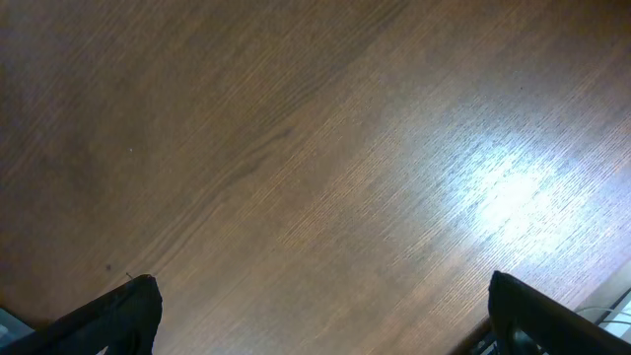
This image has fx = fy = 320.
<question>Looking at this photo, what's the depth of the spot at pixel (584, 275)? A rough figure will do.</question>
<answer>Somewhere near 360 mm.</answer>
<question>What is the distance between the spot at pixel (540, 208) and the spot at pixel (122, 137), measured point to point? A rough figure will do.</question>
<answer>Close to 450 mm.</answer>
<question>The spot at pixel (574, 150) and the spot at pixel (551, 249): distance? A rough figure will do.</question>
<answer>About 112 mm apart.</answer>
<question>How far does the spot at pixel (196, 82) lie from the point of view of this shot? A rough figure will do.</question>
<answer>318 mm, roughly.</answer>
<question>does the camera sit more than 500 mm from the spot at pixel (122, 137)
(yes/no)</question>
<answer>No.</answer>
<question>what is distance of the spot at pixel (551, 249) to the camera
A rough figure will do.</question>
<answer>355 mm, roughly.</answer>
